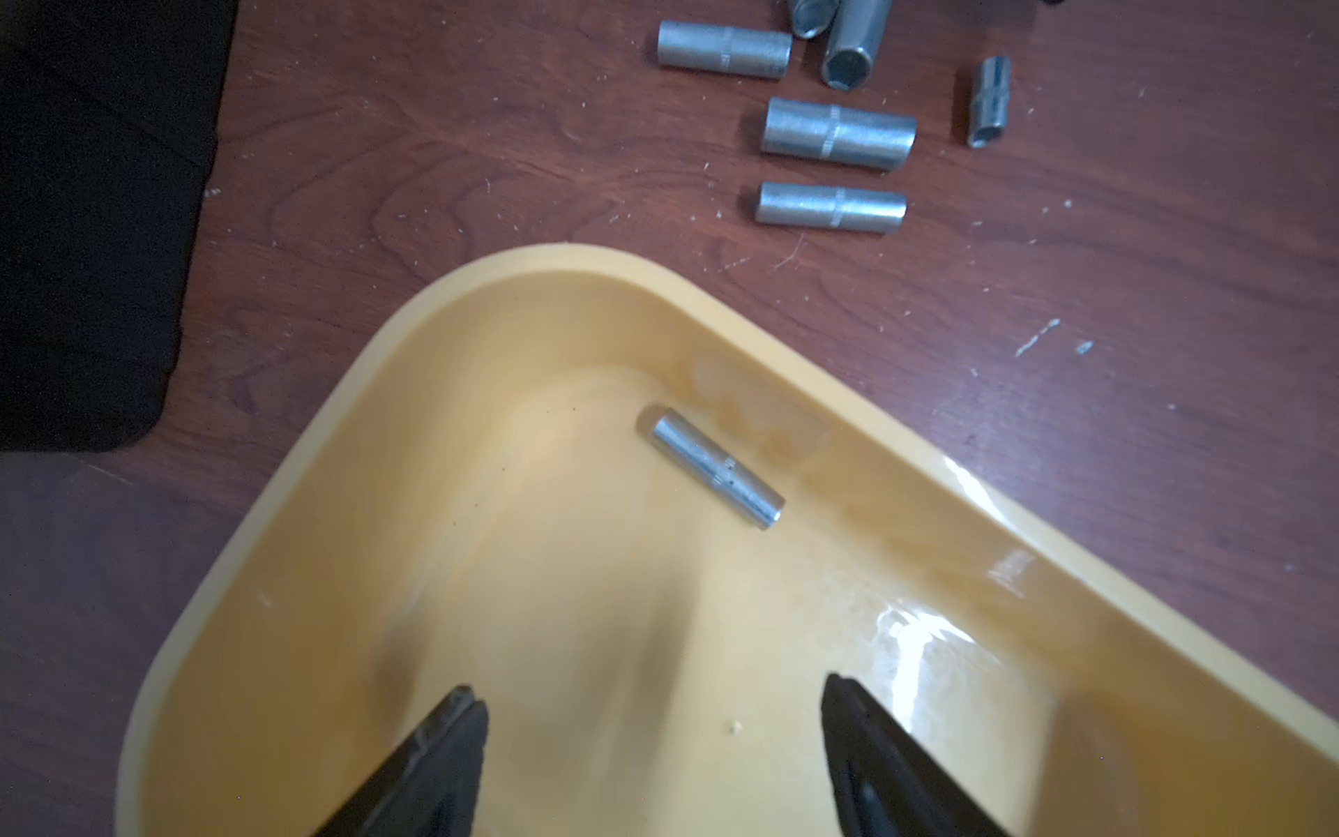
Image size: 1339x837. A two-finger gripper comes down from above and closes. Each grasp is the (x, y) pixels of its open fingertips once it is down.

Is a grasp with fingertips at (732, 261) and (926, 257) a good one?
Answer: No

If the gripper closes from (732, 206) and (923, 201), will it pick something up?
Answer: Yes

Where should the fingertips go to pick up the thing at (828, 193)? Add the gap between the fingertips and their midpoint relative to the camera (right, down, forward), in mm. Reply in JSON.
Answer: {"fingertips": [[699, 202], [960, 227]], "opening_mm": 88, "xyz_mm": [57, -68, 161]}

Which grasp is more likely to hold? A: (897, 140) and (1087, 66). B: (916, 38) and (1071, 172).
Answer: B

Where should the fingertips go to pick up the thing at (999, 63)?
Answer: [[930, 121], [1034, 100]]

